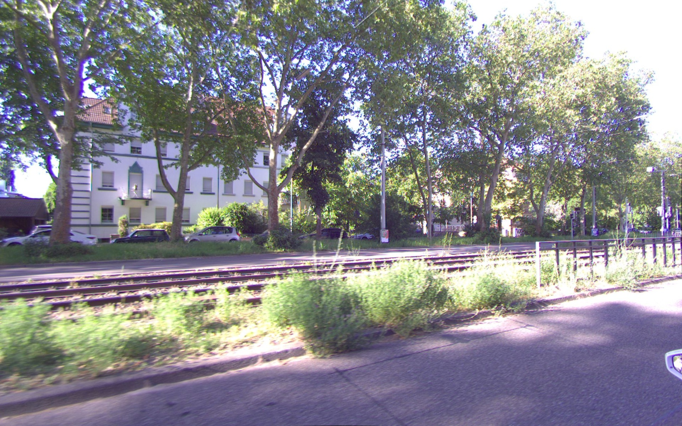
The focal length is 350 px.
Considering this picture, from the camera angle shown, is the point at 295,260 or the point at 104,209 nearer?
the point at 295,260

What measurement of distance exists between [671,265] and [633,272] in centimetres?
235

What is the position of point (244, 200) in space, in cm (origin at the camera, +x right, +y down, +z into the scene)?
(-1149, -168, 4041)

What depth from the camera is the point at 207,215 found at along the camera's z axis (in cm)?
3593

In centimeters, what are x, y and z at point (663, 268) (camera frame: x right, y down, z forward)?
(855, 136, 933)

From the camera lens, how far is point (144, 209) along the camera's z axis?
35.1 m

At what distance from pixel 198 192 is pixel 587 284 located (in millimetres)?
37133

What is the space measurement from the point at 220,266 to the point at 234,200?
25292mm

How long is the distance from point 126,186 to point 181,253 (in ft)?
72.0

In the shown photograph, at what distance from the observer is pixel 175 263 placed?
12.7 meters

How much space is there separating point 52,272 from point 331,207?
32.0m

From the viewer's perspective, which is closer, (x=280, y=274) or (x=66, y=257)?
(x=280, y=274)

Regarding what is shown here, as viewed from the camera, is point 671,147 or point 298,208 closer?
point 298,208

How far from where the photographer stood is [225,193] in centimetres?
3931

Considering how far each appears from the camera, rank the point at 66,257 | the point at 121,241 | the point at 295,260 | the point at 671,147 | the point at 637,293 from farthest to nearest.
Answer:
the point at 671,147, the point at 121,241, the point at 66,257, the point at 295,260, the point at 637,293

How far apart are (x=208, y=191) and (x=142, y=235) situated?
52.0 ft

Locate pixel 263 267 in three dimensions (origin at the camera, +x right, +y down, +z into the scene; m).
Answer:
(-2.64, 1.64, 11.55)

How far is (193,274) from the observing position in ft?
33.6

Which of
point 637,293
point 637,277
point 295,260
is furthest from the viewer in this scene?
point 295,260

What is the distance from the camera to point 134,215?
3492cm

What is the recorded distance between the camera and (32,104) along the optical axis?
16.9 m

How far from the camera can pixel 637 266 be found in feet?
29.0

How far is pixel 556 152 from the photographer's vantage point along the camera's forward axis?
4547 centimetres
